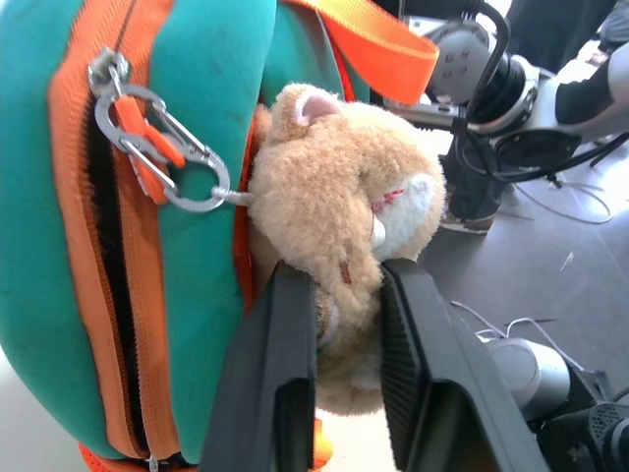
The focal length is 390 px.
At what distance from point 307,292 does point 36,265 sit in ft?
0.18

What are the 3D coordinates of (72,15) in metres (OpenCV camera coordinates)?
(-0.052, -0.048, 0.082)

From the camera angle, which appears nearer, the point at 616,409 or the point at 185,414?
the point at 185,414

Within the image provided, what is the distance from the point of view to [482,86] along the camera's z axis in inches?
10.15

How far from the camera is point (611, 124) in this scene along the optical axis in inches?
11.39

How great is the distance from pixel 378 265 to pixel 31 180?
0.07 meters

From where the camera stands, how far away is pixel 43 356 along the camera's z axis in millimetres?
84

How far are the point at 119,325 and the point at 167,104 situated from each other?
52mm

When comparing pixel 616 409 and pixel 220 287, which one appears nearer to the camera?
pixel 220 287

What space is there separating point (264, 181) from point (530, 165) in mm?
328

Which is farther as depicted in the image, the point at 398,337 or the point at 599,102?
the point at 599,102

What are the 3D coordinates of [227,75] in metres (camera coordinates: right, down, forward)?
(-0.019, -0.035, 0.083)

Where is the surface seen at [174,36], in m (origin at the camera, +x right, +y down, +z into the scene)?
(-0.030, -0.043, 0.081)

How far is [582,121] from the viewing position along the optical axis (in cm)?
29.4

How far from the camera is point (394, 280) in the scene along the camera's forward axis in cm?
8.0

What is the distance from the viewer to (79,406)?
0.09m

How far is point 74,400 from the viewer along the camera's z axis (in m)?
0.09

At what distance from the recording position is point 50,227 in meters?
0.08

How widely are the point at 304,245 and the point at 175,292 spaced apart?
35 millimetres

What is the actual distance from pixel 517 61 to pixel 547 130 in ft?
0.20

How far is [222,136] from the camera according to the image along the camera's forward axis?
0.08 m
